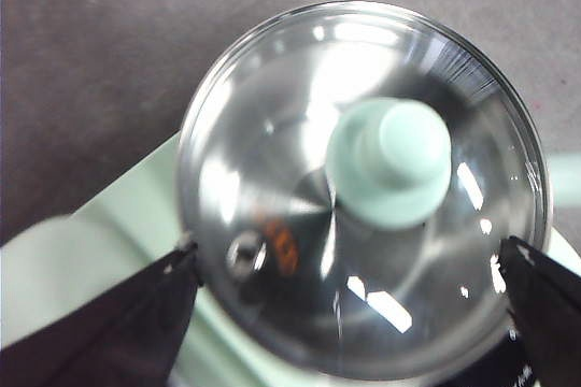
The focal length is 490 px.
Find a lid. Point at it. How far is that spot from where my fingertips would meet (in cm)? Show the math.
Where the fingertips would meet: at (356, 254), depth ≈ 12.3 cm
Lid: at (307, 276), depth ≈ 19.4 cm
Ahead = object depth - fingertip depth = 19.4 - 12.3 = 7.1 cm
Right of the fingertips ≈ -1.9 cm
Down from the fingertips ≈ 2.6 cm
Distance = √(ahead² + right² + down²) = √(7.1² + (-1.9)² + 2.6²) = 7.8 cm
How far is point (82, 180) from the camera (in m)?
0.309
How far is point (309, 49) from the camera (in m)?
0.216
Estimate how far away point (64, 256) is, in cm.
21.5
